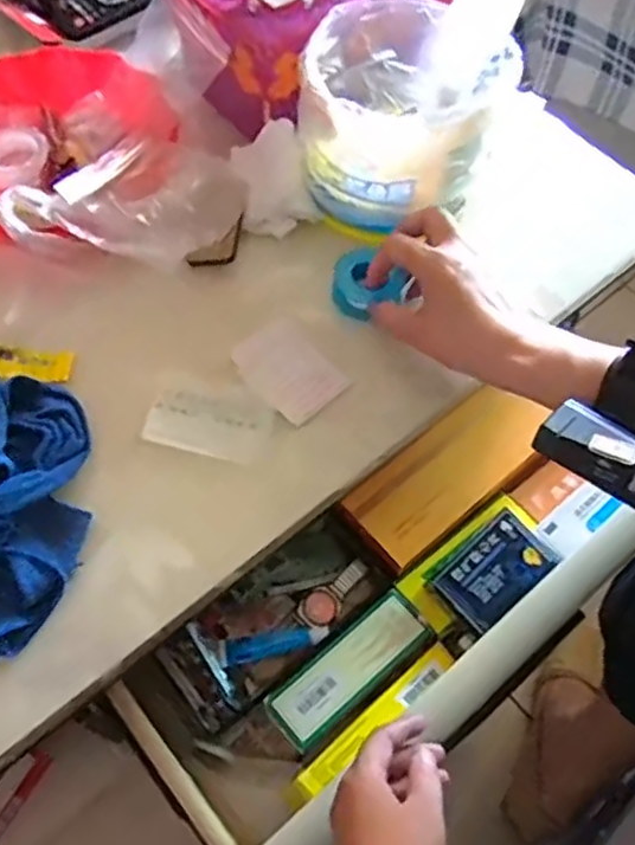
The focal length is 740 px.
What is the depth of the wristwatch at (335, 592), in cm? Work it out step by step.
Opposite edges: (362, 562), (305, 625)
True size ~ 7.4 cm
Size in pixels = sqrt((362 - 305)**2 + (625 - 562)**2) = 85 px
Distance from the camera = focal length * true size / size in pixels = 740 * 7.4 / 85 = 64.4 cm
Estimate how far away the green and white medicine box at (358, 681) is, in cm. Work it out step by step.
Opposite edges: (283, 733), (417, 616)
True size ~ 14.5 cm
Size in pixels = sqrt((417 - 283)**2 + (733 - 616)**2) = 178 px
Distance from the camera = focal length * true size / size in pixels = 740 * 14.5 / 178 = 60.3 cm
